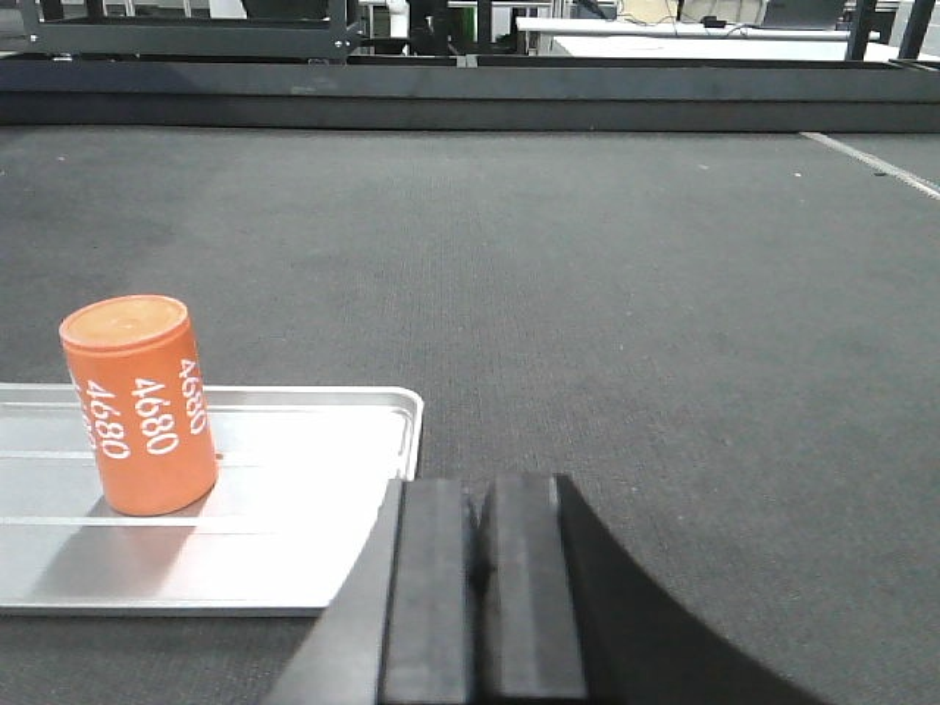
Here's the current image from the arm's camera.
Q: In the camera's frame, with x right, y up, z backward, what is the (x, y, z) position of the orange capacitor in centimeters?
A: [-12.8, -1.3, -27.8]
